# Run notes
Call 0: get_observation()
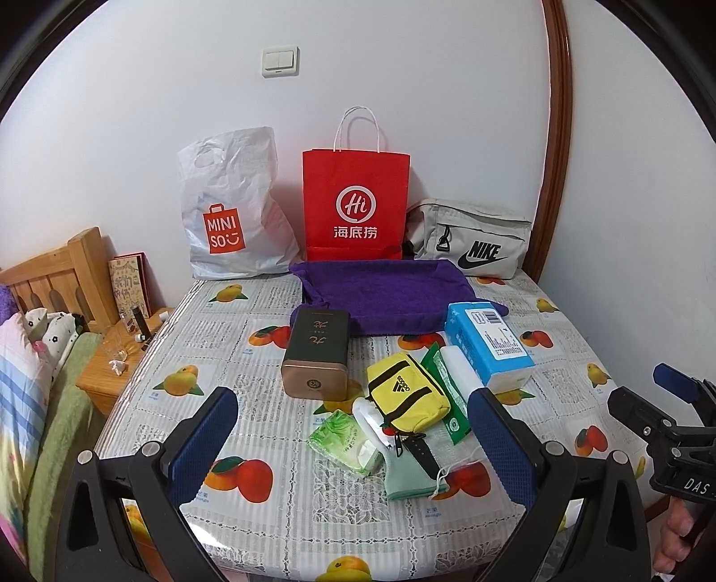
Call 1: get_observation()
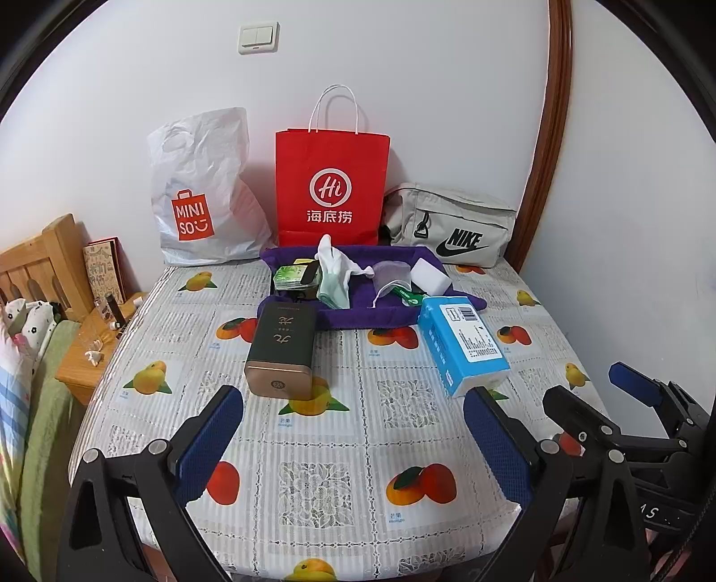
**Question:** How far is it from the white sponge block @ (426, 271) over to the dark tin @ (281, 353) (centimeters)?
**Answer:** 32.2 centimeters.

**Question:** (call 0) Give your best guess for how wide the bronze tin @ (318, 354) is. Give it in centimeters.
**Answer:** 7.7 centimeters.

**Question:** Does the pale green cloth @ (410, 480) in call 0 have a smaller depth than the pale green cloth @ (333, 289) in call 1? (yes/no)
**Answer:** Yes.

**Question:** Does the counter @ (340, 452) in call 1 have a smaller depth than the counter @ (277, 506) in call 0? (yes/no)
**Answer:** No.

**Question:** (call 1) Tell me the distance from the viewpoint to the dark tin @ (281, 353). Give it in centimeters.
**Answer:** 31.5 centimeters.

